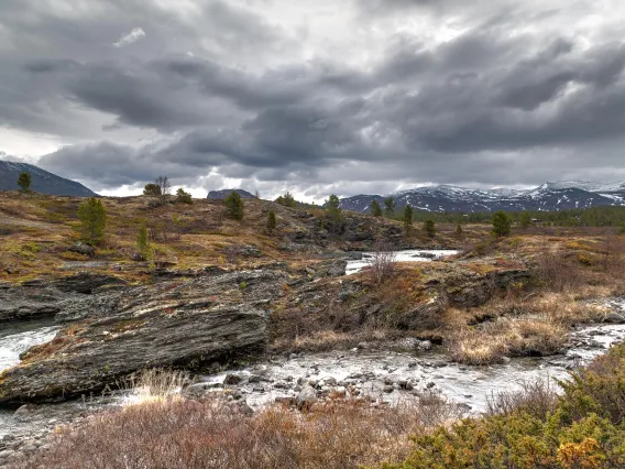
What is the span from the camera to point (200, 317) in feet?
64.6

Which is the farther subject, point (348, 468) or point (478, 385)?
point (478, 385)

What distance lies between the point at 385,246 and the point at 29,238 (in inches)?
2318

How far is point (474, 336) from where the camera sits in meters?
18.9

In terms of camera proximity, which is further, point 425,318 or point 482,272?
point 482,272

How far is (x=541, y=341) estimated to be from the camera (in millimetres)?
17429

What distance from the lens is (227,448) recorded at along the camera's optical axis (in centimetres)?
708

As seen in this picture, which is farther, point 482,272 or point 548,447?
point 482,272

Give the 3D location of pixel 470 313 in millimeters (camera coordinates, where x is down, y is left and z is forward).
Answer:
(4988, -9975, 23659)

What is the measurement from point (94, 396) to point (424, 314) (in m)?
17.1

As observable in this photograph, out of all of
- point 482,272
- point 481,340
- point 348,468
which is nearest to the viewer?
point 348,468

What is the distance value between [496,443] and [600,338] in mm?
17375

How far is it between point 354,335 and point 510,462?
665 inches

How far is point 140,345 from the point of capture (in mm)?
17350

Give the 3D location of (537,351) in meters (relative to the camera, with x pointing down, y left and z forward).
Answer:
(5.36, -10.28, 17.06)

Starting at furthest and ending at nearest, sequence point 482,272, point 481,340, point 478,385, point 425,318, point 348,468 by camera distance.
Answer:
1. point 482,272
2. point 425,318
3. point 481,340
4. point 478,385
5. point 348,468

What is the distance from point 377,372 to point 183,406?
8467mm

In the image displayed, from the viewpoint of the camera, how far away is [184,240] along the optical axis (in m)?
78.2

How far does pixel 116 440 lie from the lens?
7.98m

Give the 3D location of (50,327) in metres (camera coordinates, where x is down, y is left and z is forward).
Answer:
(7.13, 20.03, 29.13)

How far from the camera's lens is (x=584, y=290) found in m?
28.3

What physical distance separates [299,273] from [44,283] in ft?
85.9

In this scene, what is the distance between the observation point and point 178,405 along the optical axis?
10788 mm
